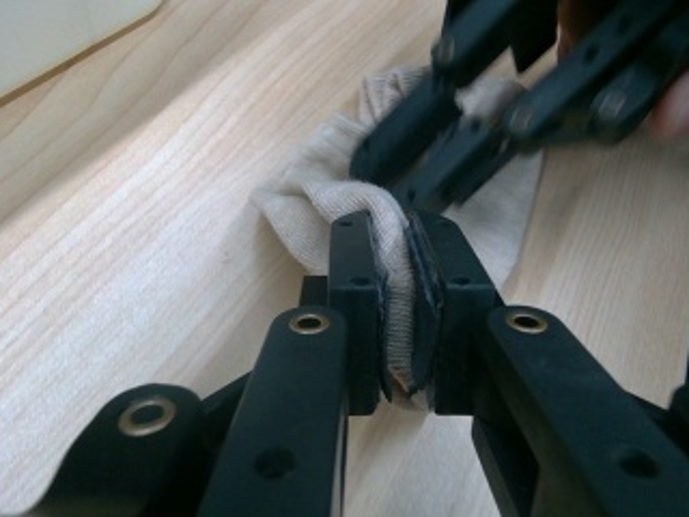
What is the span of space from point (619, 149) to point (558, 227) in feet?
0.225

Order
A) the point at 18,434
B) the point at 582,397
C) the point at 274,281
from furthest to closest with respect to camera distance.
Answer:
the point at 274,281 > the point at 18,434 > the point at 582,397

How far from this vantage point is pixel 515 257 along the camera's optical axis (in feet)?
0.562

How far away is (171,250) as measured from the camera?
152 mm

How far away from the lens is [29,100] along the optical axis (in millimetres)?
173

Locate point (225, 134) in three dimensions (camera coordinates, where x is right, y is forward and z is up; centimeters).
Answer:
(-4.6, 18.1, 4.8)

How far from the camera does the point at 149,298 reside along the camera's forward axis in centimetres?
14.2

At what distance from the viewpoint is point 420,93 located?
0.479ft

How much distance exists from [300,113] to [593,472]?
0.585 ft

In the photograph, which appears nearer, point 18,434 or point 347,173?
point 18,434

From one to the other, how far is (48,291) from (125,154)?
0.186 ft

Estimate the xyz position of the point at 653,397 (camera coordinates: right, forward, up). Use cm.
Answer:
(10.4, 15.3, -4.7)

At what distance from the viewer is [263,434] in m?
0.047

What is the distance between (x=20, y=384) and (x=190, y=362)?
0.043 m

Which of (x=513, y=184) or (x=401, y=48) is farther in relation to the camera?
(x=401, y=48)

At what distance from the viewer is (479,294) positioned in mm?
68

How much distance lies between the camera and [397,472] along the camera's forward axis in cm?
12.8

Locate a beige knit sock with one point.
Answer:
(332,203)
